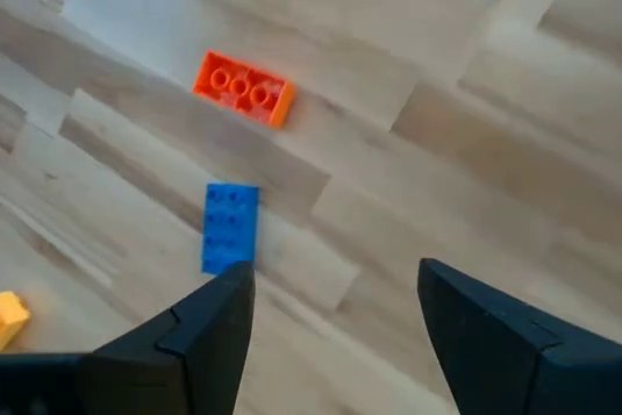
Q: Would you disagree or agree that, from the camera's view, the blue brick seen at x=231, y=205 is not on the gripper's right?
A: agree
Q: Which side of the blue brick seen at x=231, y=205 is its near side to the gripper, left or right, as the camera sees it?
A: right
